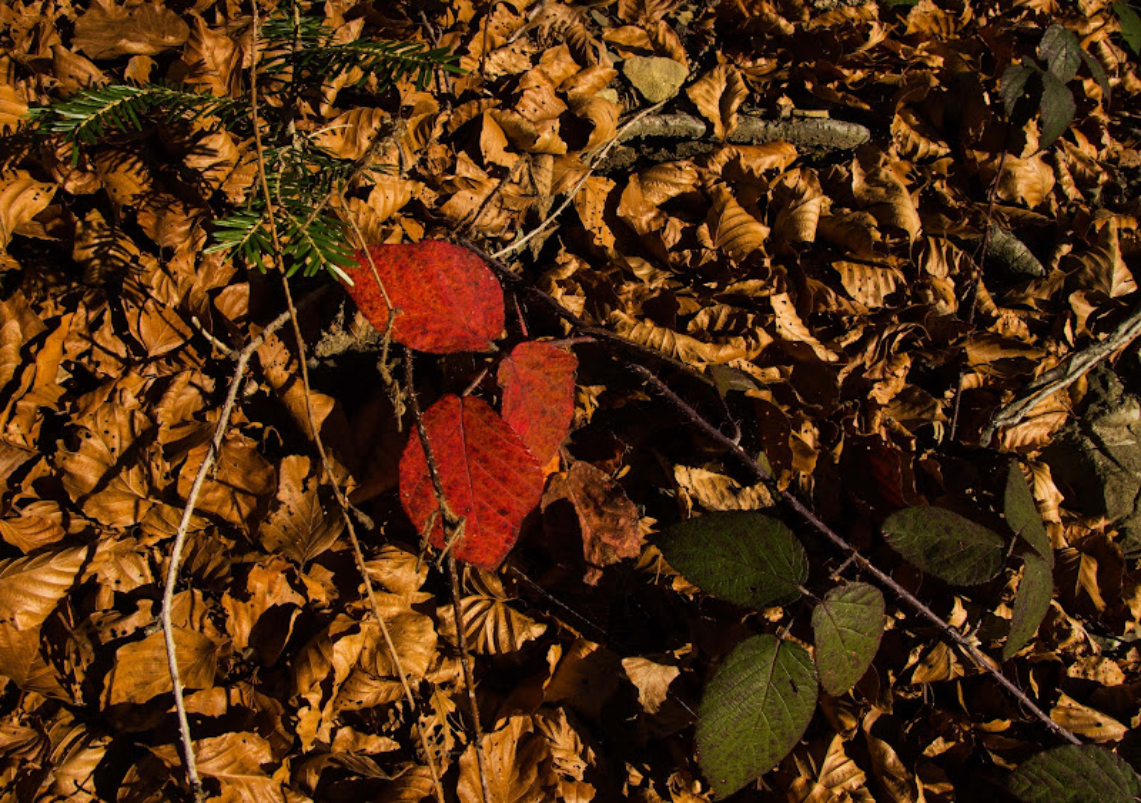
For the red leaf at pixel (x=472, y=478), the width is 2.2 in.
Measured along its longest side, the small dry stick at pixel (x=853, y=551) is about 10.7 in.
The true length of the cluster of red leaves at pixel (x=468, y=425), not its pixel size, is 5.2 in.
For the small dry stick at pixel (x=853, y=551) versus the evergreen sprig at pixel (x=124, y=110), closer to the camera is the evergreen sprig.
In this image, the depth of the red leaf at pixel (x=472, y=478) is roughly 13.7 in.
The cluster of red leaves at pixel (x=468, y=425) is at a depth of 13.9 in.
